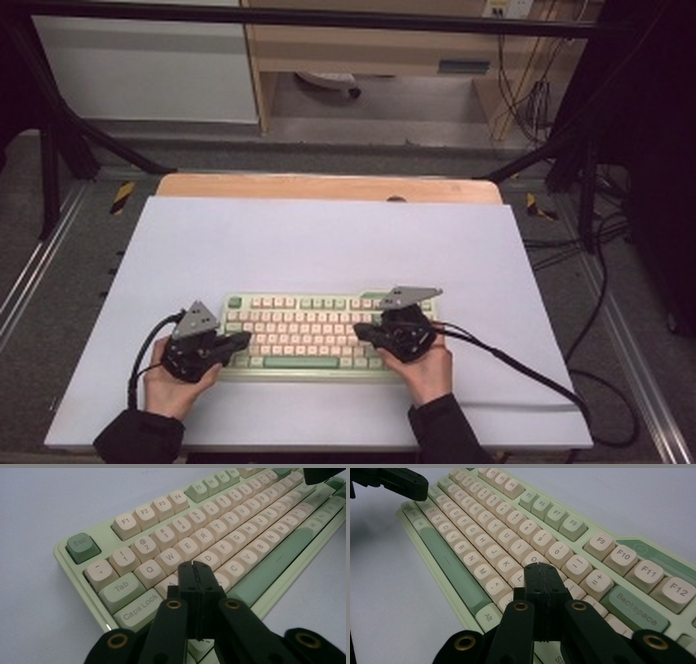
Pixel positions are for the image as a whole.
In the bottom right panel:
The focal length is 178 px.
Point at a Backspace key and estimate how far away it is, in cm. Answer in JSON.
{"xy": [637, 609], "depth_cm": 11.1}
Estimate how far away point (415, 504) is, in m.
0.23
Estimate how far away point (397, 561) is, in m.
0.21
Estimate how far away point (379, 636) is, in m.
0.17
